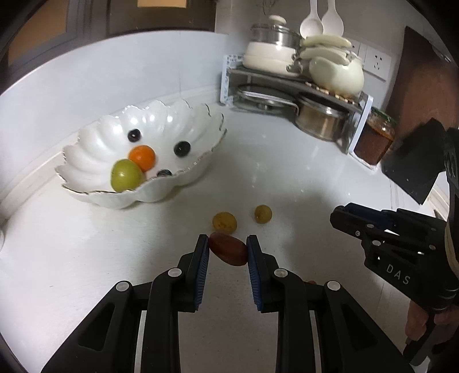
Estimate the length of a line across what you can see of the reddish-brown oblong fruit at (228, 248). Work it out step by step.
Real span ≈ 1.8 cm
Edges: (222, 260), (234, 237)
Apparent span = √((234 − 222)² + (260 − 237)²) = 26 px
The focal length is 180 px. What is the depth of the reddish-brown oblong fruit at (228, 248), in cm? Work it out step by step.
Depth = focal length × real span ÷ apparent span = 180 × 1.8 ÷ 26 = 12.5 cm
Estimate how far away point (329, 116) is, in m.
0.350
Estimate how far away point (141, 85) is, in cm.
32.5
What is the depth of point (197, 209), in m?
0.225
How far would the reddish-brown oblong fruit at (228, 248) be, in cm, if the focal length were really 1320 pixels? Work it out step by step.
Depth = focal length × real span ÷ apparent span = 1320 × 1.8 ÷ 26 = 91.4 cm
